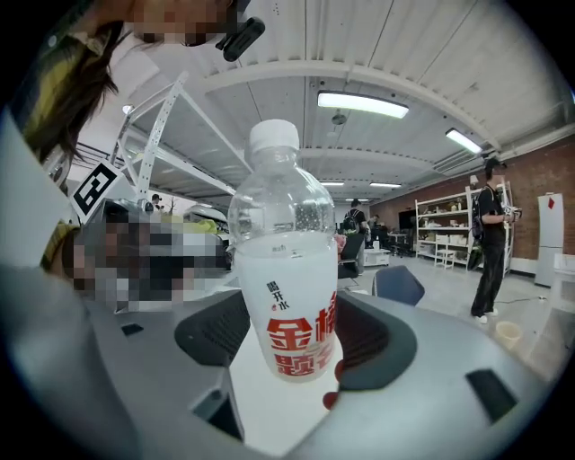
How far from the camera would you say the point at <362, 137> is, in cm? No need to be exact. The point at <362, 137> appears at a camera distance of 235 centimeters.
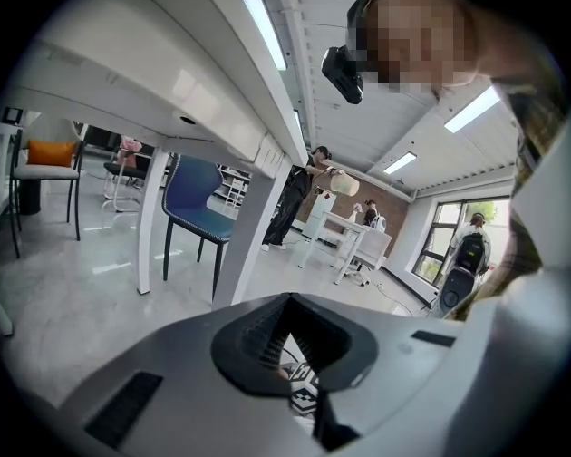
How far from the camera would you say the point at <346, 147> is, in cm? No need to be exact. The point at <346, 147> appears at a camera distance of 334 centimeters.
